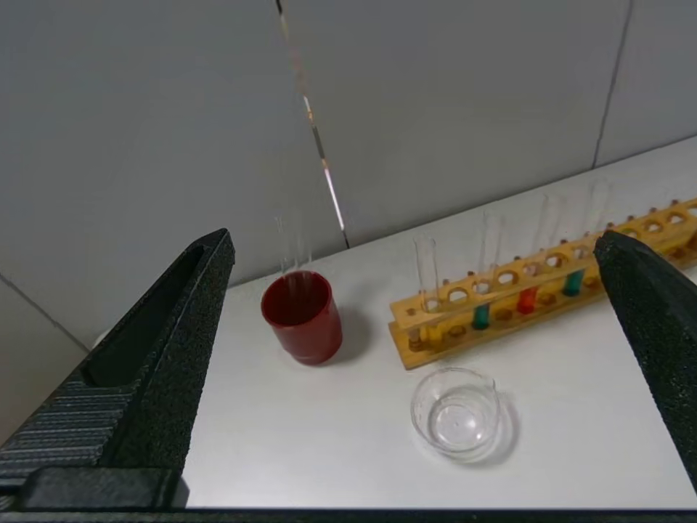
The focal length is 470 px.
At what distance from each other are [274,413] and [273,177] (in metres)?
0.28

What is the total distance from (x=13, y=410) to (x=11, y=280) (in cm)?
29.5

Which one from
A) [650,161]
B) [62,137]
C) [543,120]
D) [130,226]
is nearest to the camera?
[62,137]

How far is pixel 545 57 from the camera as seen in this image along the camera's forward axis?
1.848 ft

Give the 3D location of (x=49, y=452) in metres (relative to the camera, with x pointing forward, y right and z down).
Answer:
(0.068, -0.042, 0.027)

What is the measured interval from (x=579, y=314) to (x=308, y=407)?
34.2cm

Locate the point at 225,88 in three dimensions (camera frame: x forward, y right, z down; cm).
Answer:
(50.2, -12.9, -18.4)

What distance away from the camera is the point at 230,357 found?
24.31 inches

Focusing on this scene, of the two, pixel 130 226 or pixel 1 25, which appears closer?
pixel 1 25

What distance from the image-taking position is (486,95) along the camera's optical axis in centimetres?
58.2

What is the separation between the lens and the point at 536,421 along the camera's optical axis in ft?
1.57

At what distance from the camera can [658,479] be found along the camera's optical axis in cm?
41.6

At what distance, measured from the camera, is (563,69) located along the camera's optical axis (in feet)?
1.91

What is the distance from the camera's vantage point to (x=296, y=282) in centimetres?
56.5

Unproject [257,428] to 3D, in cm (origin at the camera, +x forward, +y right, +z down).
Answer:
(54.2, -10.3, 19.0)

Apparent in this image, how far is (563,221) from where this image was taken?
65.0 centimetres

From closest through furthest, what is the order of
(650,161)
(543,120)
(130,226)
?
(130,226)
(543,120)
(650,161)

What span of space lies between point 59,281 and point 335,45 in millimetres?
452

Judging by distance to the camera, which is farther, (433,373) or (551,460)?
(433,373)

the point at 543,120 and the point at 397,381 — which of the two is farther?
the point at 543,120

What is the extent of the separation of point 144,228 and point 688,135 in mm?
832

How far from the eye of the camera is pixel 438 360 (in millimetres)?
549

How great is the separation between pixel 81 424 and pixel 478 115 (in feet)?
2.00
